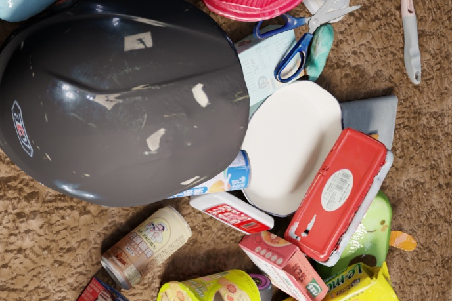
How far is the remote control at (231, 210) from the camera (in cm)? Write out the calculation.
Edge pixels: (201, 195), (268, 229)
Actual size across the line of sight ~ 11.0 cm
Size in pixels = sqrt((268 - 201)**2 + (229 - 195)**2) = 75 px
Focal length ~ 600 px
Depth = focal length * actual size / size in pixels = 600 * 11.0 / 75 = 88.0 cm
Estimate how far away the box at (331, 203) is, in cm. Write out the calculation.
Edge pixels: (374, 138), (306, 255)
Actual size across the line of sight ~ 20.8 cm
Size in pixels = sqrt((374 - 306)**2 + (255 - 138)**2) = 135 px
Depth = focal length * actual size / size in pixels = 600 * 20.8 / 135 = 92.4 cm
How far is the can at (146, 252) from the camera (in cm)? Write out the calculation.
Edge pixels: (110, 276), (183, 217)
Actual size across the line of sight ~ 12.4 cm
Size in pixels = sqrt((183 - 110)**2 + (276 - 217)**2) = 94 px
Depth = focal length * actual size / size in pixels = 600 * 12.4 / 94 = 79.1 cm
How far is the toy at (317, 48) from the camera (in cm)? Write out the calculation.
Edge pixels: (328, 23), (310, 80)
Actual size across the line of sight ~ 8.8 cm
Size in pixels = sqrt((328 - 310)**2 + (80 - 23)**2) = 60 px
Depth = focal length * actual size / size in pixels = 600 * 8.8 / 60 = 88.0 cm
